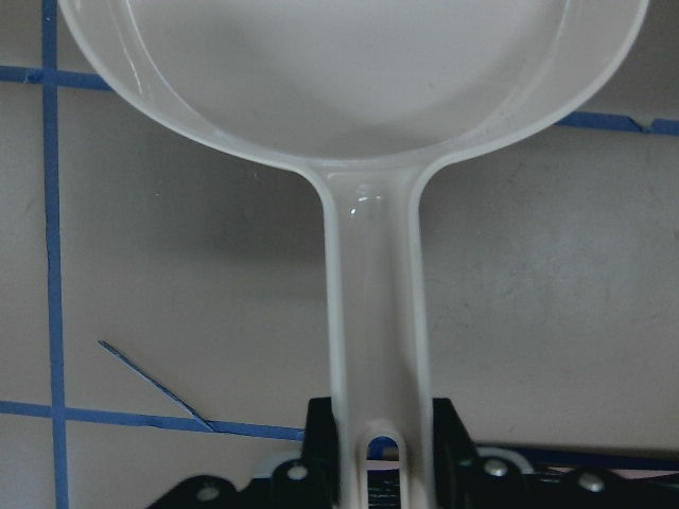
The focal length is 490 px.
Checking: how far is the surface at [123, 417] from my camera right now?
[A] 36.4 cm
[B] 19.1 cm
A
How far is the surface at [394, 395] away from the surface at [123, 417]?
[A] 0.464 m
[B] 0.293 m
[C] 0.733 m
B
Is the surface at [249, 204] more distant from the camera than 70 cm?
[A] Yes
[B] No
B
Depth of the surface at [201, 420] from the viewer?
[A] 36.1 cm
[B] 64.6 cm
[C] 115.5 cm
A
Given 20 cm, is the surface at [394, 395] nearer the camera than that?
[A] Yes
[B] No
A
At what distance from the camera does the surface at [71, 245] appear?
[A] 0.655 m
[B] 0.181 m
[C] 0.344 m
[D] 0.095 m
C
